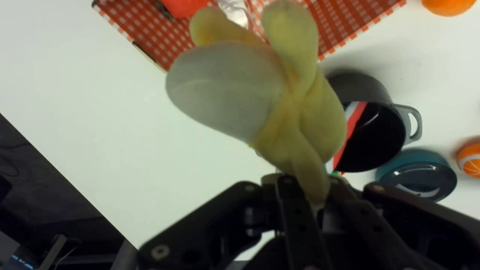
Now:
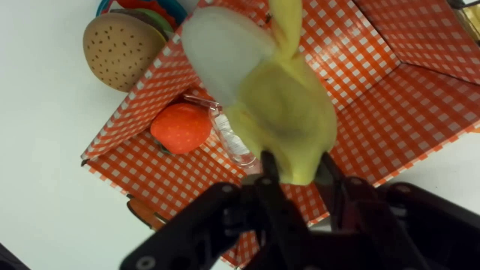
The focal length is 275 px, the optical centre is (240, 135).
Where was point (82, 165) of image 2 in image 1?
[93, 5]
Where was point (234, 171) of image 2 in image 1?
hidden
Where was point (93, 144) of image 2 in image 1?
out of view
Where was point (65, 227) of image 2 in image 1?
[66, 103]
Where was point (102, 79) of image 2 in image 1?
out of view
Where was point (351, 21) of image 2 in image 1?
out of view
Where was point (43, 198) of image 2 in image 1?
[46, 70]
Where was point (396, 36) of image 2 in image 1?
out of view
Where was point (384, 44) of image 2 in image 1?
out of view
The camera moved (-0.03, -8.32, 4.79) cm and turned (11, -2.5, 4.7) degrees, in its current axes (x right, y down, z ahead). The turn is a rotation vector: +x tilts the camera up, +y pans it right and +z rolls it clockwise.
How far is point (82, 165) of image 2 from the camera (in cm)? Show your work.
Same point in image 1: (93, 5)
Lens distortion: small
Without the rotation = (93, 5) rotated by (-11, 2.5, -4.7) degrees = (109, 78)
Shift in y = 78 − 165 = -87 px
Pixels from centre = 78 − 135 = -57 px
Depth = (focal length × move down − pixels from centre × move ahead) / shift = (275 × (-8.32) − (-57) × 4.79) / (-87) = (-2288 − (-273.03)) / (-87) = -2014.97 / (-87) = 23.2 cm
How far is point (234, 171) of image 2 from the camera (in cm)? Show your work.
Same point in image 1: hidden, so can't triangulate
Depth ≈ 33.3 cm
